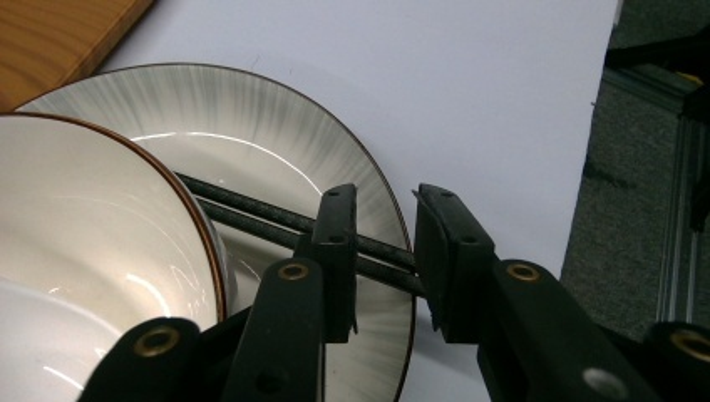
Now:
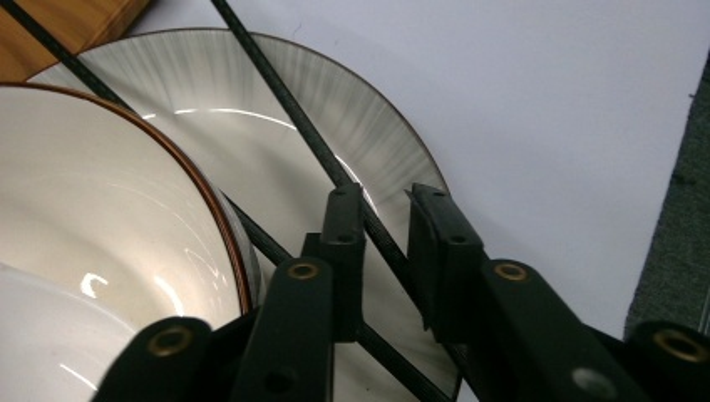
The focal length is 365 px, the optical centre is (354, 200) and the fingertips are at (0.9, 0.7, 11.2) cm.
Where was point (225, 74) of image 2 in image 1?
[191, 102]
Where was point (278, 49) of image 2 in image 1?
[238, 79]
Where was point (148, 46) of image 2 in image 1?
[119, 80]
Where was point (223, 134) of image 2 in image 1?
[190, 155]
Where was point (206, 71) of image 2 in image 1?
[174, 100]
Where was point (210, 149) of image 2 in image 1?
[179, 169]
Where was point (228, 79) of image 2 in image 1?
[194, 106]
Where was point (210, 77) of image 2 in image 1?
[177, 106]
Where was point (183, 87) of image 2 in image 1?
[152, 115]
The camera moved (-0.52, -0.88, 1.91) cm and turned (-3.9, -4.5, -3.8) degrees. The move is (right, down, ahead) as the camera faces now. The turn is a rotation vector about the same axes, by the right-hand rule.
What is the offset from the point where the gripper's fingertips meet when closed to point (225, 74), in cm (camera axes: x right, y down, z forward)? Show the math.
In image 1: (191, 102)
Lens distortion: small
Without the rotation = (191, 102) rotated by (3.9, 4.5, 3.8) degrees = (229, 69)
Shift in y = 69 - 74 = -5 px, too small to triangulate
Estimated depth: about 13.9 cm
Right of the camera = (x - centre x) * depth / focal length = (225 - 354) * 13.9 / 365 = -4.9 cm
Down from the camera = (y - centre y) * depth / focal length = (74 - 200) * 13.9 / 365 = -4.8 cm
Offset = (right, down, depth) - fingertips = (-4.9, -4.8, 13.9) - (0.9, 0.7, 11.2) = (-5.8, -5.5, 2.7) cm
Would the fingertips close on that exact spot? no
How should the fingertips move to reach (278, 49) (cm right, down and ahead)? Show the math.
In image 1: (238, 79)
Lens distortion: small
Without the rotation = (238, 79) rotated by (3.9, 4.5, 3.8) degrees = (275, 47)
Shift in x = 275 - 278 = -3 px, too small to triangulate
Estimated depth: about 13.1 cm
Right of the camera = (x - centre x) * depth / focal length = (278 - 354) * 13.1 / 365 = -2.7 cm
Down from the camera = (y - centre y) * depth / focal length = (49 - 200) * 13.1 / 365 = -5.4 cm
Offset = (right, down, depth) - fingertips = (-2.7, -5.4, 13.1) - (0.9, 0.7, 11.2) = (-3.6, -6.1, 1.9) cm
Would the fingertips close on that exact spot? no
